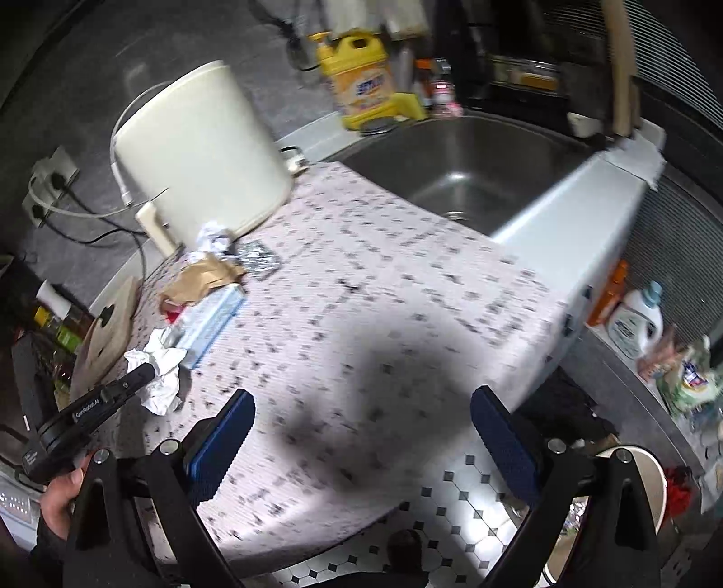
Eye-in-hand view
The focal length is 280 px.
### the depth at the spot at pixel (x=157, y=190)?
roughly 266 millimetres

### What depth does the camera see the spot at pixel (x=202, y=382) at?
roughly 240 millimetres

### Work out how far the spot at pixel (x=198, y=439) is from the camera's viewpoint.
roughly 71 millimetres

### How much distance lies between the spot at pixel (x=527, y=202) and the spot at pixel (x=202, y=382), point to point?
roughly 378 millimetres

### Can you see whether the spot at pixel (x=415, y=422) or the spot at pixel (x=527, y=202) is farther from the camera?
the spot at pixel (x=527, y=202)

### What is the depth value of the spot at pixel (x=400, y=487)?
roughly 145 millimetres

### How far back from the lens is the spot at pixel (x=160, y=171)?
roughly 247 millimetres

